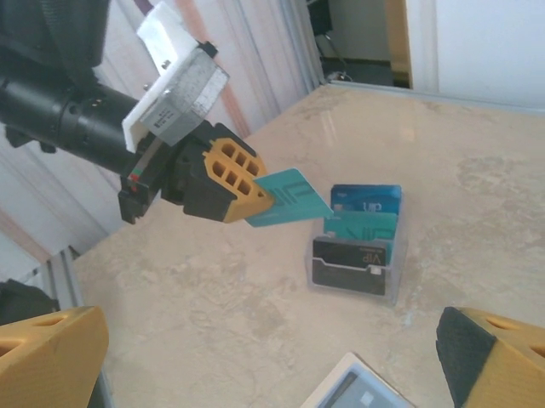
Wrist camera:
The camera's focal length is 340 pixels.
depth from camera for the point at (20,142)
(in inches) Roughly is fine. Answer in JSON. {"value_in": 10}
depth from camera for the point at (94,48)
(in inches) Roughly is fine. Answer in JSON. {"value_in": 8}
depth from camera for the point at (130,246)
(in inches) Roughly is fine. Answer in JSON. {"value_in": 25}
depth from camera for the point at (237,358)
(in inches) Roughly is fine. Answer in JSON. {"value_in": 15}
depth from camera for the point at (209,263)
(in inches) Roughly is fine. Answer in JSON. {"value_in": 21}
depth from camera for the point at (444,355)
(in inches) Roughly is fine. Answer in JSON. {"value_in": 4}
